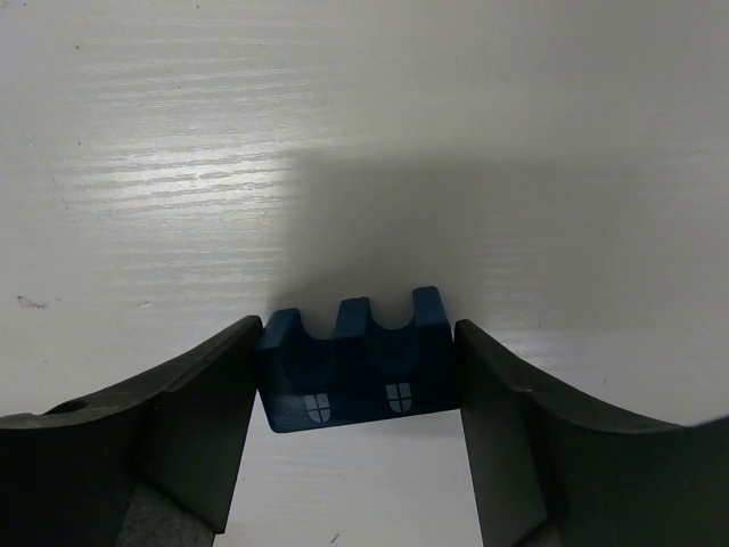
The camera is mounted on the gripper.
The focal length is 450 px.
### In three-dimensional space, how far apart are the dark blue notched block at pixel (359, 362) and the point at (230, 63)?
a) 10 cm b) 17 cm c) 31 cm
a) 10 cm

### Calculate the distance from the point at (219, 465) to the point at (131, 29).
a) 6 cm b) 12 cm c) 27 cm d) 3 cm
b) 12 cm

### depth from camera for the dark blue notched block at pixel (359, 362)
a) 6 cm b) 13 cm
b) 13 cm

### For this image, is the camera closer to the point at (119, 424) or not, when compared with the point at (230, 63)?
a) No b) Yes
b) Yes

